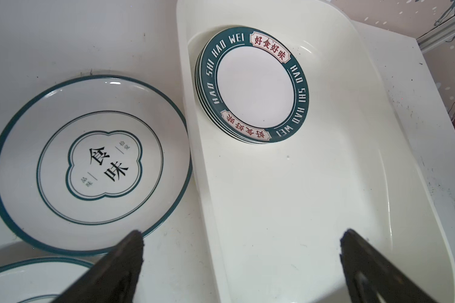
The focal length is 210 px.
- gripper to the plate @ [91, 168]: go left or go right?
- Left
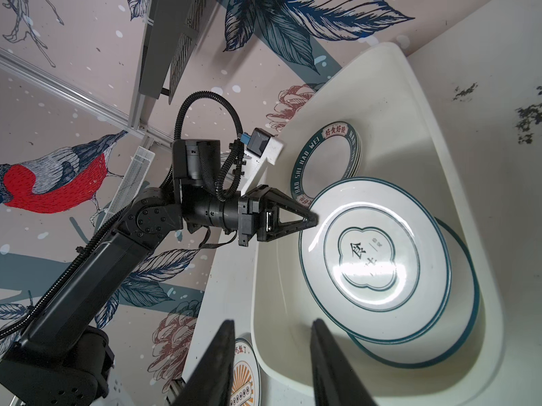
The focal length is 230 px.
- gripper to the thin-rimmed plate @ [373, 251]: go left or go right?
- Right
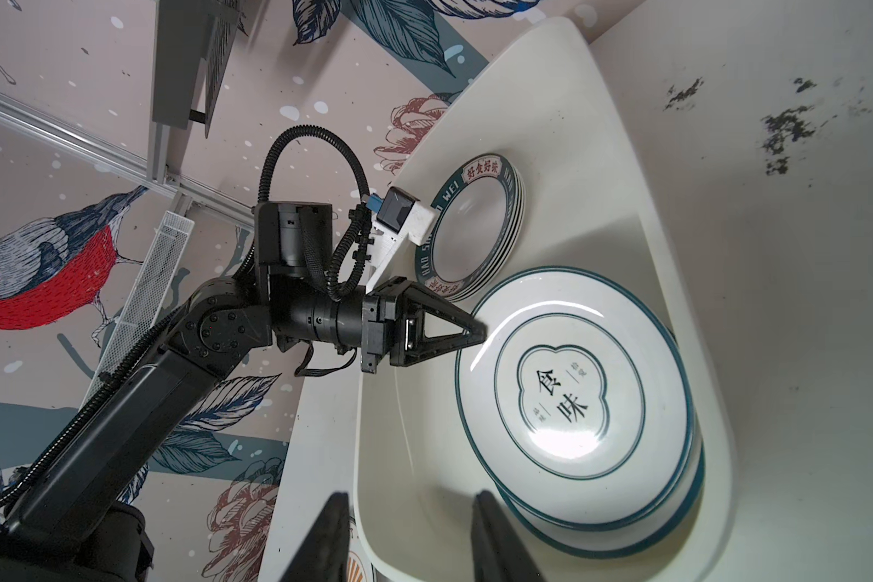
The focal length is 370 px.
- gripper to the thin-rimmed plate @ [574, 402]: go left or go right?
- Right
